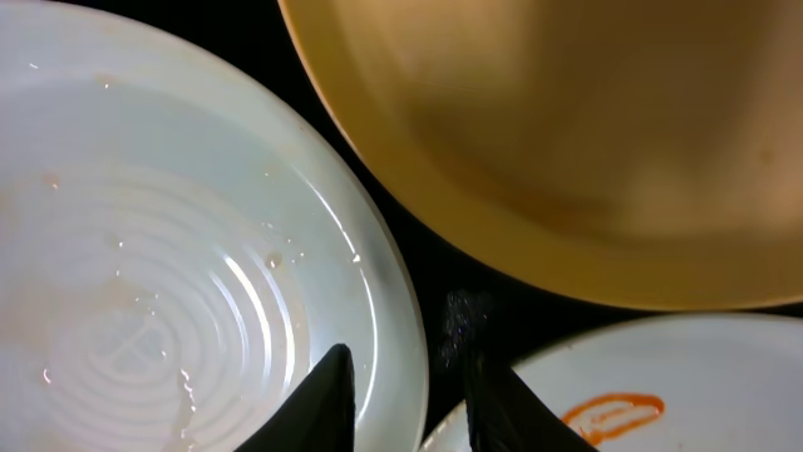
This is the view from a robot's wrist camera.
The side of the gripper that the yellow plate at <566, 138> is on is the right.
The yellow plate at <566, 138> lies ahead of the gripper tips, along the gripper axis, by 0.035 meters.
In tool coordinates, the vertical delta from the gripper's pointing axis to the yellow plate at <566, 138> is 0.047 meters up.
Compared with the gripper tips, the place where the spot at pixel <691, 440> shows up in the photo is lower.
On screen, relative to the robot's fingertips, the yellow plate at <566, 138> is higher.
